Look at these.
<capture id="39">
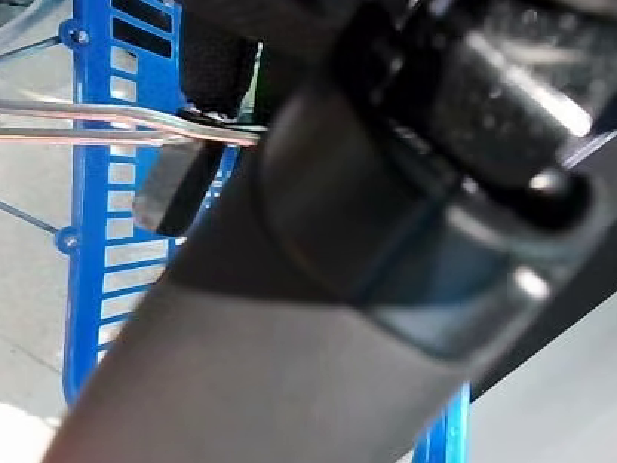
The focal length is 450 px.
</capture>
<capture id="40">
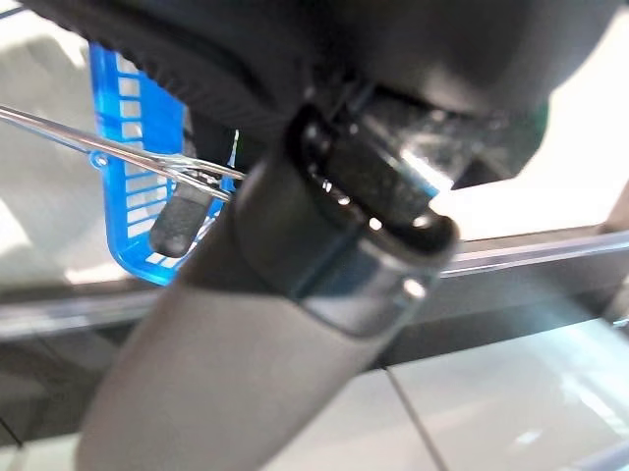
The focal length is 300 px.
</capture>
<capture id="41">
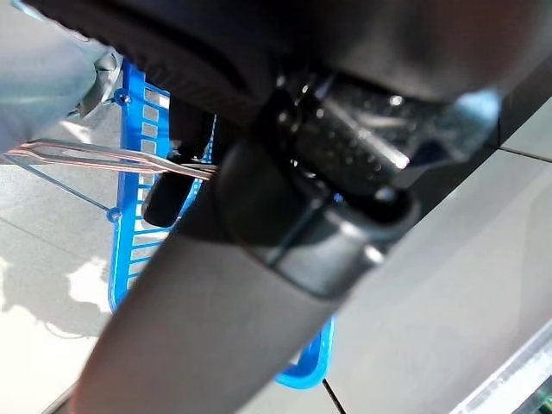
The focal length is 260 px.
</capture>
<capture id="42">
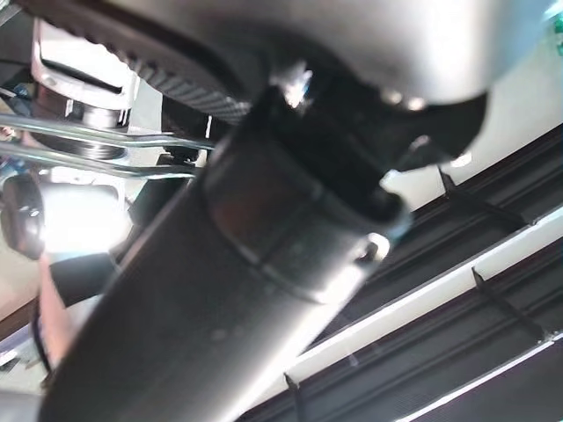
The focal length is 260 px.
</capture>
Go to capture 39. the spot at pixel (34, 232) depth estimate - 0.494 m
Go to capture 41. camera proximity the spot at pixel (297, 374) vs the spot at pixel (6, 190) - The spot at pixel (297, 374)
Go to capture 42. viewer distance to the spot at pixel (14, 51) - 0.393 m
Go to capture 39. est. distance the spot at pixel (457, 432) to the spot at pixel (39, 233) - 0.453 m
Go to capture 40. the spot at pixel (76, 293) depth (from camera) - 0.500 m
